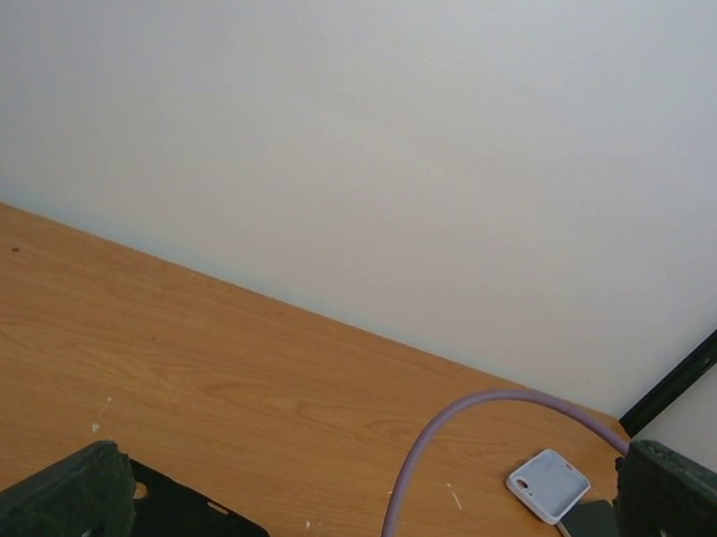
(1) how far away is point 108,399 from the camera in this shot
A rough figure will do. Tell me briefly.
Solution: Somewhere near 47 centimetres.
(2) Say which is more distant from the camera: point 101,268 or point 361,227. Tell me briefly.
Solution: Looks like point 361,227.
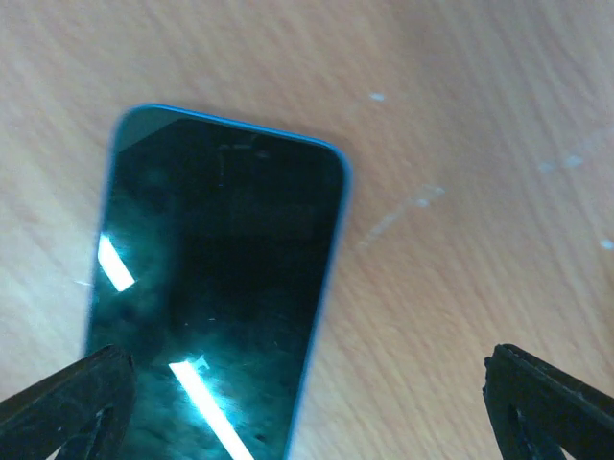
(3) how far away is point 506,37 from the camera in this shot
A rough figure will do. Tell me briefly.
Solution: Somewhere near 13 centimetres.
